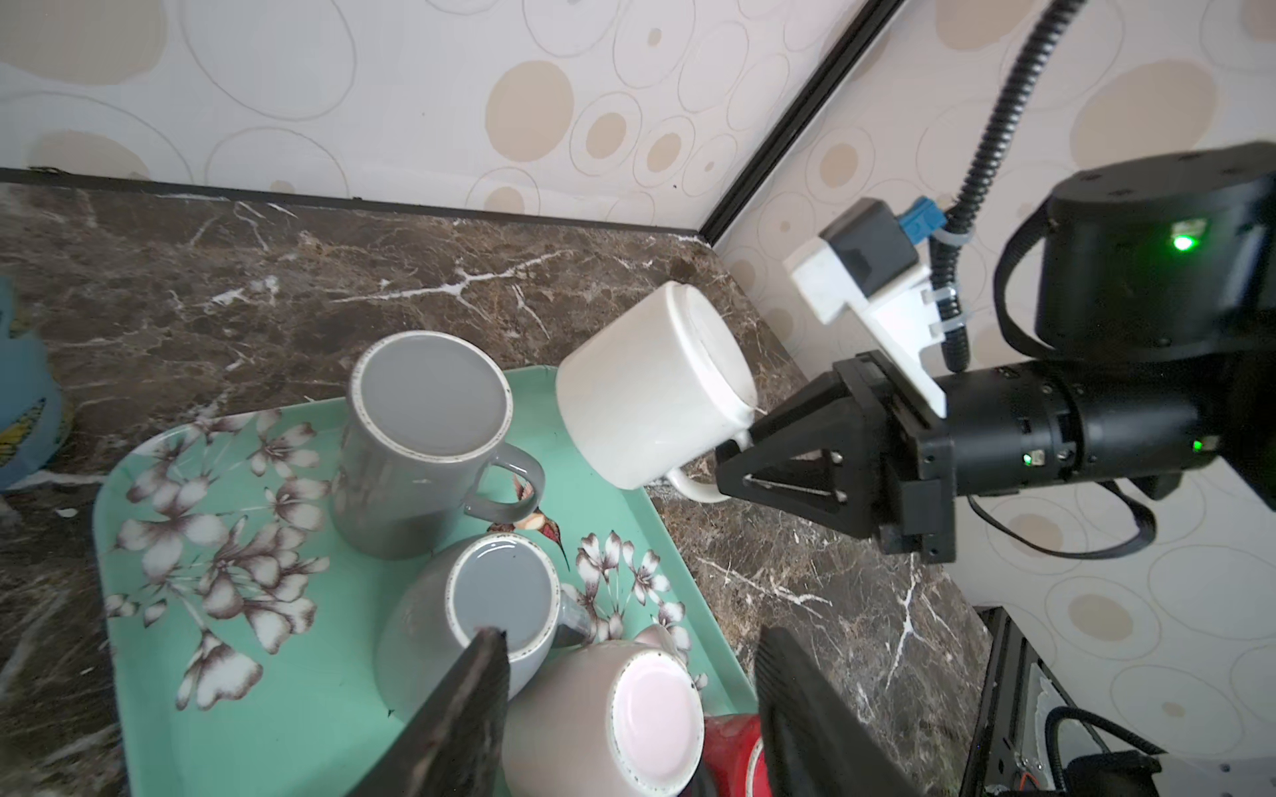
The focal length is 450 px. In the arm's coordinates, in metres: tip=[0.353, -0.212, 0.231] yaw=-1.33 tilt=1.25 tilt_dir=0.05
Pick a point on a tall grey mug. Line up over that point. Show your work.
Tall grey mug: pixel (421, 440)
Going straight down, the gripper lands at: (427, 754)
Error right in the image ≈ -0.054 m
Error up in the image ≈ 0.098 m
Image right, in the arm's axes = (cos(yaw), sin(yaw)) = (cos(-1.33), sin(-1.33)) = (0.238, -0.971)
Image up, in the arm's axes = (-sin(yaw), cos(yaw)) = (0.971, 0.238)
Move = error right × image right + error up × image up = -0.054 × (0.238, -0.971) + 0.098 × (0.971, 0.238) = (0.082, 0.076) m
Goal = tip + move = (0.353, -0.212) + (0.082, 0.076) = (0.435, -0.136) m
Distance to move = √(0.082² + 0.076²) = 0.112 m
Lined up before the move (within 0.02 m)? 0.112 ≥ 0.02, so no
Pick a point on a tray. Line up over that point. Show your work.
Tray: pixel (309, 723)
Going straight down, the gripper lands at: (427, 754)
Error right in the image ≈ -0.059 m
Error up in the image ≈ 0.008 m
Image right, in the arm's axes = (cos(yaw), sin(yaw)) = (cos(-1.33), sin(-1.33)) = (0.238, -0.971)
Image up, in the arm's axes = (-sin(yaw), cos(yaw)) = (0.971, 0.238)
Move = error right × image right + error up × image up = -0.059 × (0.238, -0.971) + 0.008 × (0.971, 0.238) = (-0.006, 0.059) m
Goal = tip + move = (0.353, -0.212) + (-0.006, 0.059) = (0.347, -0.153) m
Distance to move = √((-0.006)² + 0.059²) = 0.059 m
Lined up before the move (within 0.02 m)? 0.059 ≥ 0.02, so no
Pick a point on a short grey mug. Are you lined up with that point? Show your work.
Short grey mug: pixel (484, 614)
Going straight down, the gripper lands at: (427, 754)
Error right in the image ≈ -0.007 m (measured parallel to the ground, though from here the point appears right of the landing spot)
Error up in the image ≈ 0.037 m
Image right, in the arm's axes = (cos(yaw), sin(yaw)) = (cos(-1.33), sin(-1.33)) = (0.238, -0.971)
Image up, in the arm's axes = (-sin(yaw), cos(yaw)) = (0.971, 0.238)
Move = error right × image right + error up × image up = -0.007 × (0.238, -0.971) + 0.037 × (0.971, 0.238) = (0.034, 0.016) m
Goal = tip + move = (0.353, -0.212) + (0.034, 0.016) = (0.387, -0.196) m
Distance to move = √(0.034² + 0.016²) = 0.038 m
Lined up (within 0.02 m)? 0.038 ≥ 0.02, so no
